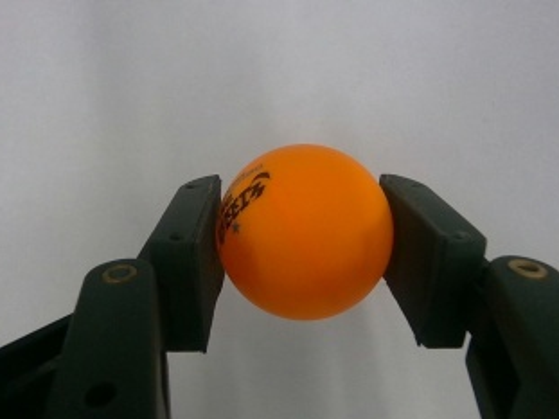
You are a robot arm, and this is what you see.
Input: 0.6 inches of clearance, enough for the orange ball? Write 1 for yes and 0 for no.
Output: 0
Input: Tell me the distance between the camera and the orange ball. Round it.
Output: 3 inches
